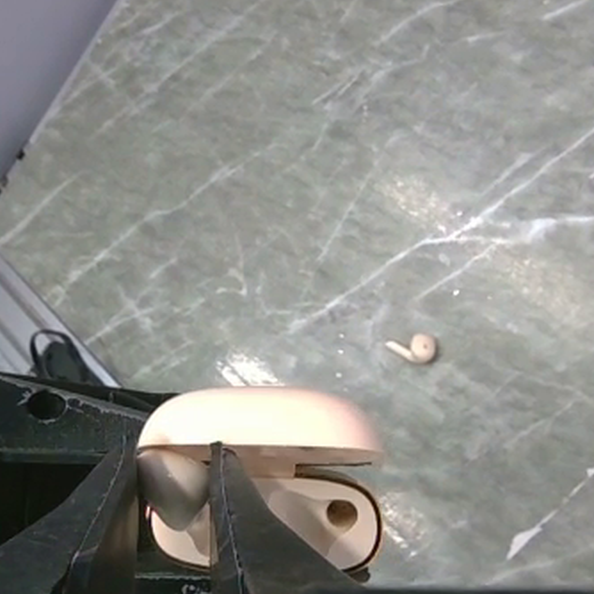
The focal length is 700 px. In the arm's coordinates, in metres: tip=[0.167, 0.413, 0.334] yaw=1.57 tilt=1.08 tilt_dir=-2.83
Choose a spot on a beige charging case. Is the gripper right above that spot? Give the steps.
Beige charging case: at (287, 433)
Going straight down, the gripper lands at: (462, 461)
Error right in the picture ≈ 0.023 m (measured parallel to the ground, though from here the point appears left of the landing spot)
Error up in the picture ≈ 0.006 m
Picture right, in the arm's axes = (cos(yaw), sin(yaw)) = (cos(1.57), sin(1.57)) = (0.001, 1.000)
Picture up, in the arm's axes = (-sin(yaw), cos(yaw)) = (-1.000, 0.001)
Move = error right × picture right + error up × picture up = 0.023 × (0.001, 1.000) + 0.006 × (-1.000, 0.001) = (-0.006, 0.023) m
New position = tip + move = (0.167, 0.413) + (-0.006, 0.023) = (0.161, 0.436) m
Length of the move = √((-0.006)² + 0.023²) = 0.024 m
Lined up (within 0.02 m)? 0.024 ≥ 0.02, so no
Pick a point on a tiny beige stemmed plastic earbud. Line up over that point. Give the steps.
Tiny beige stemmed plastic earbud: at (422, 351)
Going straight down, the gripper lands at: (462, 461)
Error right in the picture ≈ -0.018 m
Error up in the picture ≈ 0.068 m
Picture right, in the arm's axes = (cos(yaw), sin(yaw)) = (cos(1.57), sin(1.57)) = (0.001, 1.000)
Picture up, in the arm's axes = (-sin(yaw), cos(yaw)) = (-1.000, 0.001)
Move = error right × picture right + error up × picture up = -0.018 × (0.001, 1.000) + 0.068 × (-1.000, 0.001) = (-0.068, -0.018) m
New position = tip + move = (0.167, 0.413) + (-0.068, -0.018) = (0.099, 0.395) m
Length of the move = √((-0.068)² + (-0.018)²) = 0.070 m
Lined up to begin with (within 0.02 m)? 0.070 ≥ 0.02, so no
